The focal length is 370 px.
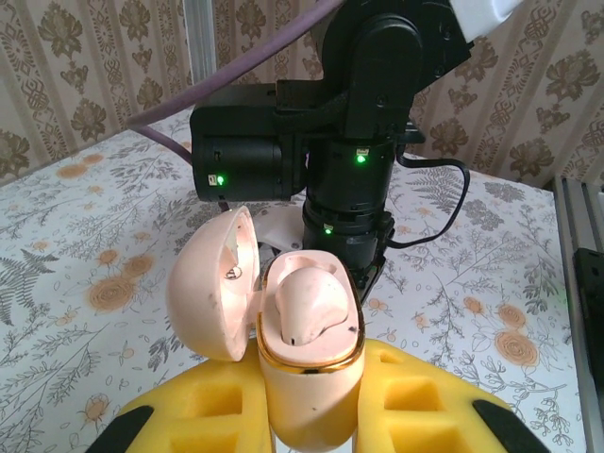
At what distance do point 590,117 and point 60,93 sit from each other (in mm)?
822

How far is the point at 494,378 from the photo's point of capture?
323mm

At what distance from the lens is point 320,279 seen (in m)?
0.072

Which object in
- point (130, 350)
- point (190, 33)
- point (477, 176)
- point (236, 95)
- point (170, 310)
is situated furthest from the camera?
point (190, 33)

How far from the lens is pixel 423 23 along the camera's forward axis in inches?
6.76

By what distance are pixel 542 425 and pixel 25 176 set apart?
67.2cm

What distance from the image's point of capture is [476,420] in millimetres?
57

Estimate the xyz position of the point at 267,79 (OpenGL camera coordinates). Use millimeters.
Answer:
(-80, 311, -775)

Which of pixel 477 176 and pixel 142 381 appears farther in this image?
pixel 477 176

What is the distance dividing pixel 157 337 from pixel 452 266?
1.082 feet

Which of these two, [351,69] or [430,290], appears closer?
[351,69]

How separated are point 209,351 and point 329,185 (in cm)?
17.7

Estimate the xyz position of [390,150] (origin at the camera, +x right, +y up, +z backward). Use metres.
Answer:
(0.051, 0.046, -0.223)

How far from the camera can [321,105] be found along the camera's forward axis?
0.671 ft

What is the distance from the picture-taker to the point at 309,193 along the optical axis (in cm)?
25.5

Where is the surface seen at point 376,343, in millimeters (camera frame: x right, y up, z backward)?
(16, -26, -83)

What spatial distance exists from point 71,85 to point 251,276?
64.4cm

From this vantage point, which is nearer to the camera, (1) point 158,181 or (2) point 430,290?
(2) point 430,290

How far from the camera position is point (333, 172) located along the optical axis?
0.746 feet

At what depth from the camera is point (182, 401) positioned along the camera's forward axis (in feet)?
0.208

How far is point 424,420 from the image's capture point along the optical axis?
0.188ft

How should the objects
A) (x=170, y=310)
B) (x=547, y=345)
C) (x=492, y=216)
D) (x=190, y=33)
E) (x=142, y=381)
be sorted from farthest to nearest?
(x=190, y=33) > (x=492, y=216) > (x=547, y=345) > (x=142, y=381) > (x=170, y=310)

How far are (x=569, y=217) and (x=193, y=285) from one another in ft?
2.031
